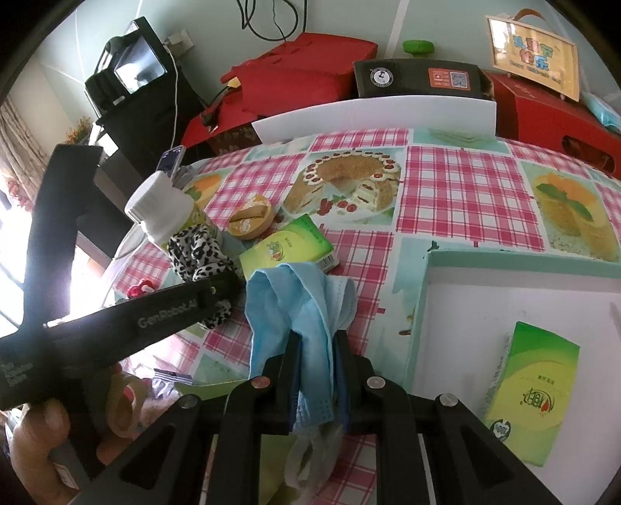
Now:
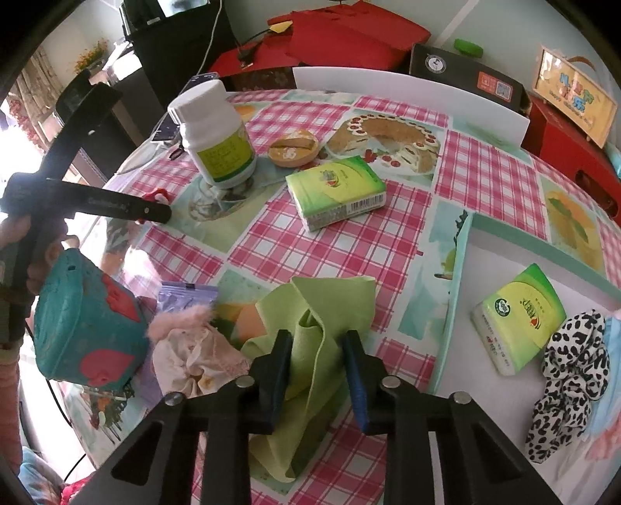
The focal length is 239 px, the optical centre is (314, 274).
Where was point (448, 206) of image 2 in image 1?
[412, 243]
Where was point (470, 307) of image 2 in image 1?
[445, 362]
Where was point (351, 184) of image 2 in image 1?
[294, 253]
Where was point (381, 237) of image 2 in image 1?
hidden
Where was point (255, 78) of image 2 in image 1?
[228, 138]
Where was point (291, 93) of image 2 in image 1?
[252, 151]
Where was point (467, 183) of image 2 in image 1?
[434, 206]
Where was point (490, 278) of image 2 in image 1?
[470, 319]
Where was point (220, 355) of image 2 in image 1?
hidden
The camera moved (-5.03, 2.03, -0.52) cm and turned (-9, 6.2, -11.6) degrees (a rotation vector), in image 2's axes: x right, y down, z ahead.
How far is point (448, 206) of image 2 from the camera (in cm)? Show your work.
Match in image 1: (412, 243)
Lens distortion: too large to triangulate
Estimated depth ≈ 16.8 cm
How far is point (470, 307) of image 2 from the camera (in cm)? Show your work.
Match in image 1: (445, 362)
Lens distortion: too large to triangulate
Estimated depth ≈ 12.7 cm
